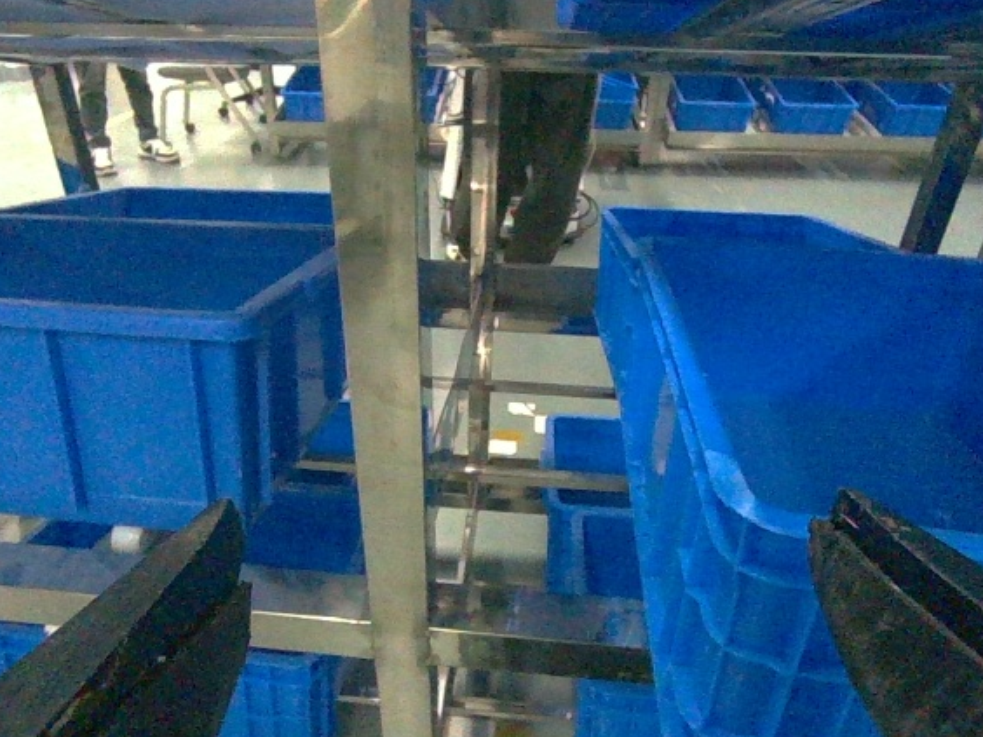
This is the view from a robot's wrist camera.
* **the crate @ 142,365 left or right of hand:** Left
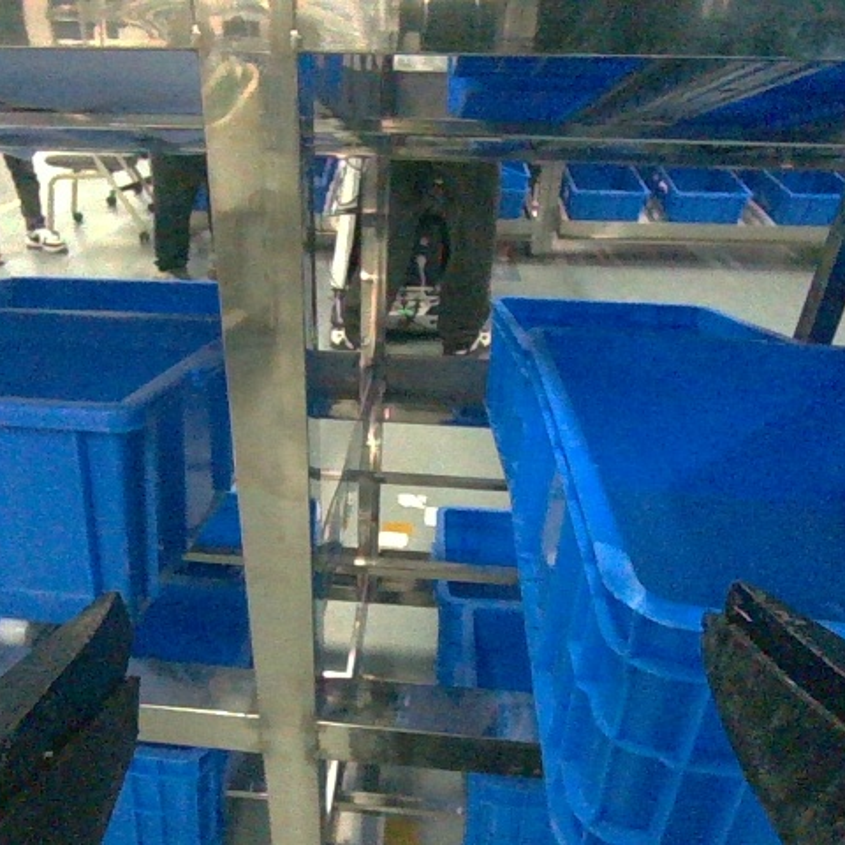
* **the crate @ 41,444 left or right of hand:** Left
